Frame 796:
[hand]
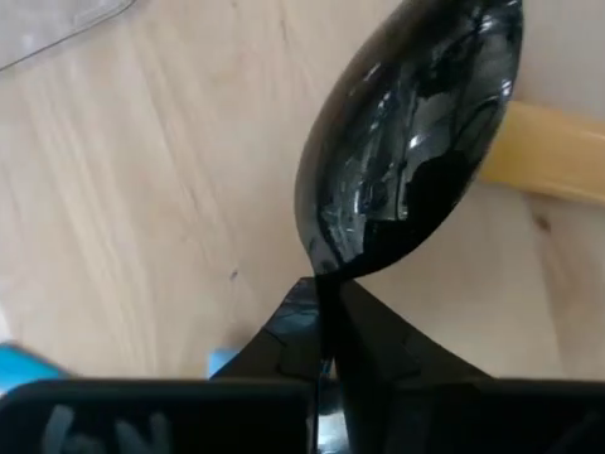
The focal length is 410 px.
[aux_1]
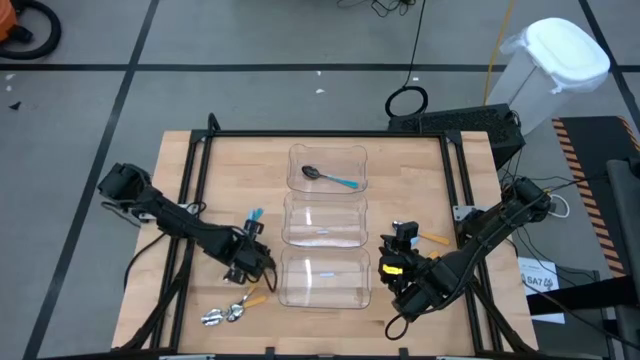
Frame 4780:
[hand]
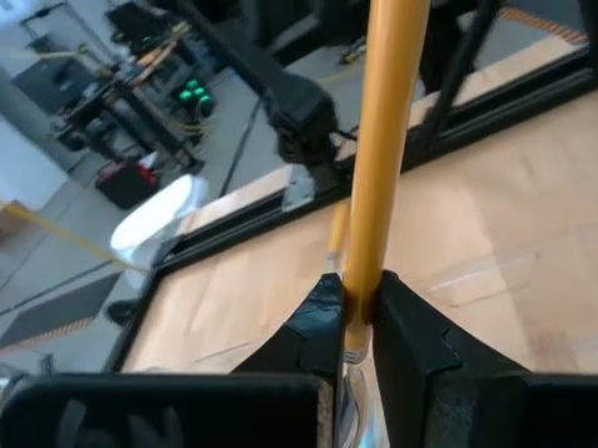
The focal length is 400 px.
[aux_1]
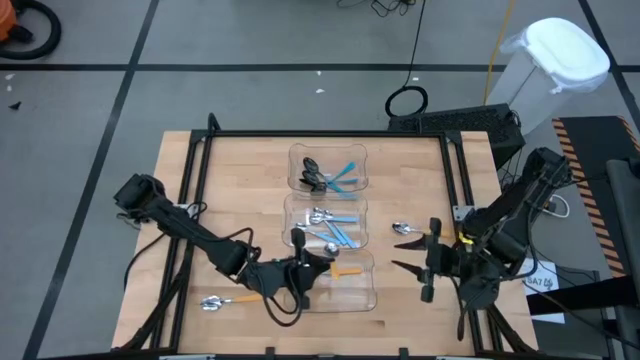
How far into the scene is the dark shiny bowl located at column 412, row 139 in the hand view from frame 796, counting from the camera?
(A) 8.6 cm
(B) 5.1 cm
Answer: (A)
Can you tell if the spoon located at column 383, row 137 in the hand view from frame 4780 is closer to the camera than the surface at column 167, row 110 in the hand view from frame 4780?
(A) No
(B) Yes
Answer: (B)
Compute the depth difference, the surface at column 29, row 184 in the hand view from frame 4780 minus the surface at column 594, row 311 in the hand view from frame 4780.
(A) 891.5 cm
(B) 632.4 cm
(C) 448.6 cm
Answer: (C)
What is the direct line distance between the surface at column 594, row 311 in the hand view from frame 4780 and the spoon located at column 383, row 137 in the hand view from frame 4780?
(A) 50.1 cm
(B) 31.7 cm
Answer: (B)
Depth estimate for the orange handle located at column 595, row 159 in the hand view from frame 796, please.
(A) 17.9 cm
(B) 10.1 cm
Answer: (B)
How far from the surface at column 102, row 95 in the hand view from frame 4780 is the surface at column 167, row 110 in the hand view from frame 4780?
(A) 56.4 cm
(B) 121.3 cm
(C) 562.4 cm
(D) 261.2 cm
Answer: (A)
